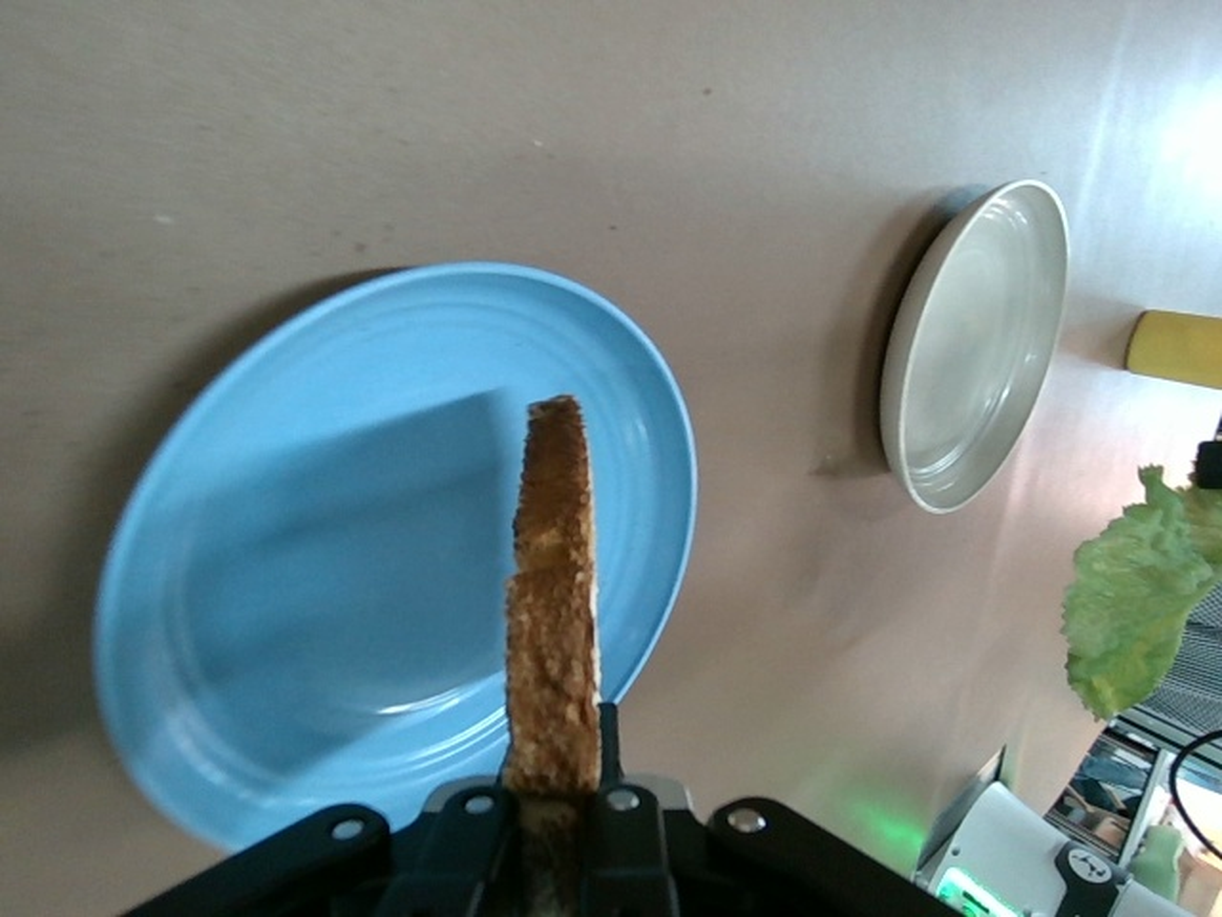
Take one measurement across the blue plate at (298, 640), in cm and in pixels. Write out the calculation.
Real size ≈ 19.7 cm
Opposite edges: (104, 714), (673, 381)
Apparent size = √((673 - 104)² + (714 - 381)²) = 659 px
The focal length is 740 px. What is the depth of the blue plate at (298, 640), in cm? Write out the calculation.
Distance from the camera = focal length · real size / apparent size = 740 · 19.7 / 659 = 22.1 cm
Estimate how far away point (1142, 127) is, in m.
0.57
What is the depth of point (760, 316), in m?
0.34
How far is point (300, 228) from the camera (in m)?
0.20
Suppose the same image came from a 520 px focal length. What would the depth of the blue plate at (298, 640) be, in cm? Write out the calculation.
Distance from the camera = focal length · real size / apparent size = 520 · 19.7 / 659 = 15.5 cm
